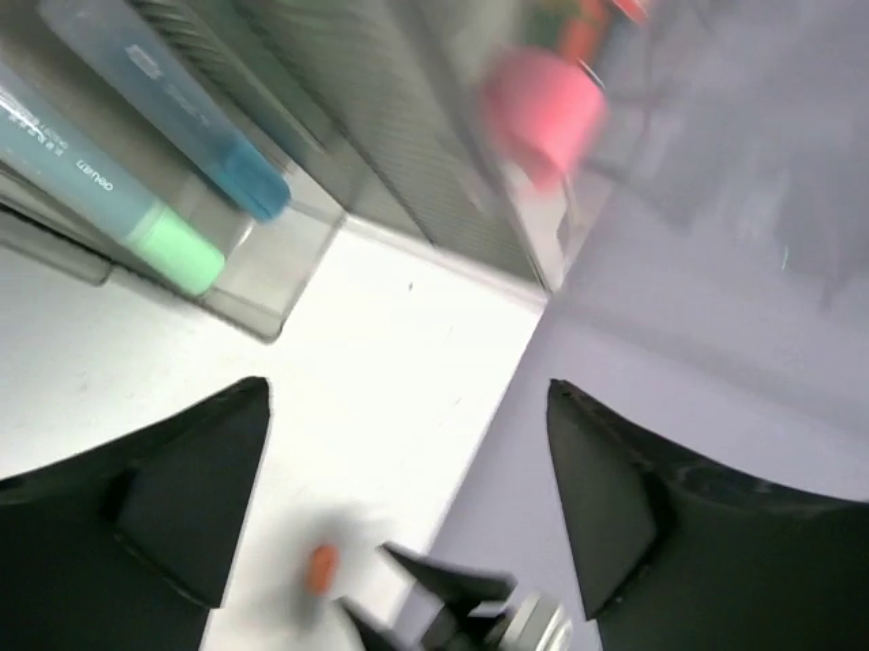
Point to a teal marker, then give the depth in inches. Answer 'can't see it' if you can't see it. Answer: (95,190), 7.3 inches
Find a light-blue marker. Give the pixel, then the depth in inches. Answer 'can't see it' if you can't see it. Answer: (163,109), 7.7 inches
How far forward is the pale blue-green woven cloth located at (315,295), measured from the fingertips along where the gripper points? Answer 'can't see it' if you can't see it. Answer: can't see it
